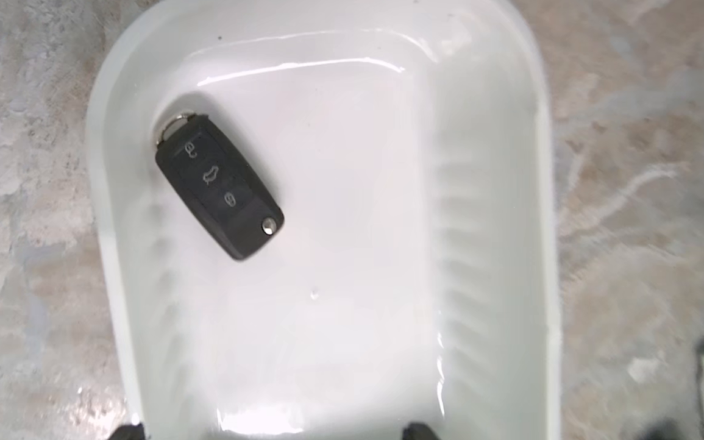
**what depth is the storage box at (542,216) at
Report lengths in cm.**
17.8

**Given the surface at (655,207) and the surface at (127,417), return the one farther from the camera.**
surface at (655,207)

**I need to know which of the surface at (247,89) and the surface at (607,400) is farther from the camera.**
surface at (607,400)

